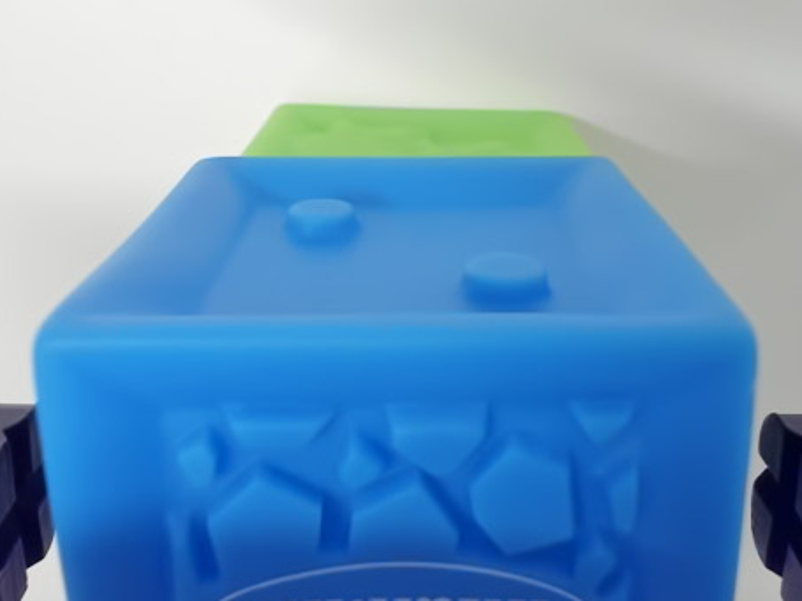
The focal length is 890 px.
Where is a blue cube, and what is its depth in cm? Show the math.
Pixel: (358, 388)
Endpoints: (39, 388), (751, 388)
Size in the image = 751 - 39 = 712 px
Actual size ≈ 5.2 cm
Distance from the camera = focal length · actual size / size in the image = 890 · 5.2 / 712 = 6.5 cm
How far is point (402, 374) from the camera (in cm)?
6.5
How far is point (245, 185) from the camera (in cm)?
10.5
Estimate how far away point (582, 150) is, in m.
0.150
